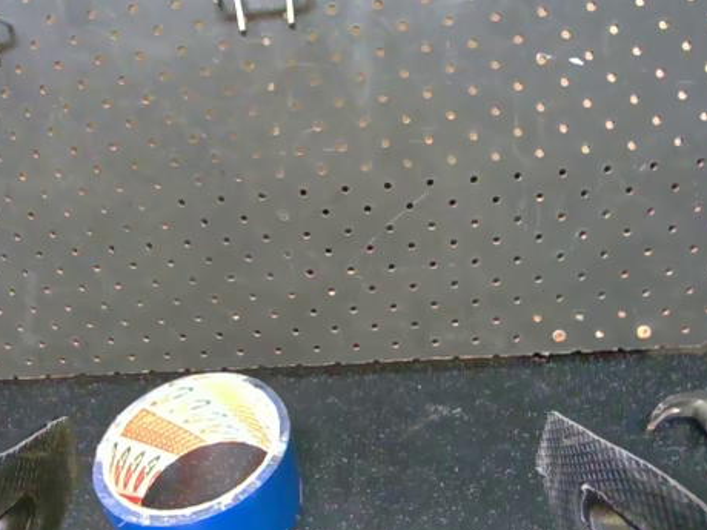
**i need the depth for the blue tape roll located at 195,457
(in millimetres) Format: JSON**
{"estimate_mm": 279}

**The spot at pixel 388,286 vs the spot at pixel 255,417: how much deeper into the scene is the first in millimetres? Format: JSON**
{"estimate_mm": 56}

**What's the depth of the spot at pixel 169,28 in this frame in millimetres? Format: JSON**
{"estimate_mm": 283}

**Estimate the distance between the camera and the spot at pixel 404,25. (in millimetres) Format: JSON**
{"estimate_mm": 286}

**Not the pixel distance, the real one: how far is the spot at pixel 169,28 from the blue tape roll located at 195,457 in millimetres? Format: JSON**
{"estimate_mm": 248}

